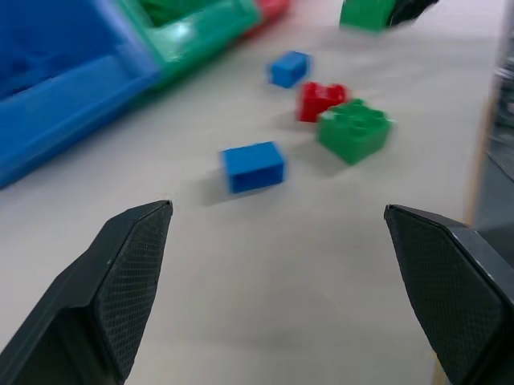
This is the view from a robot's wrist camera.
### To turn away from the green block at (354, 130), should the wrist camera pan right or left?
Left.

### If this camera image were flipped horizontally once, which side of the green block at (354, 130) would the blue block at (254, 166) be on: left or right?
Right.

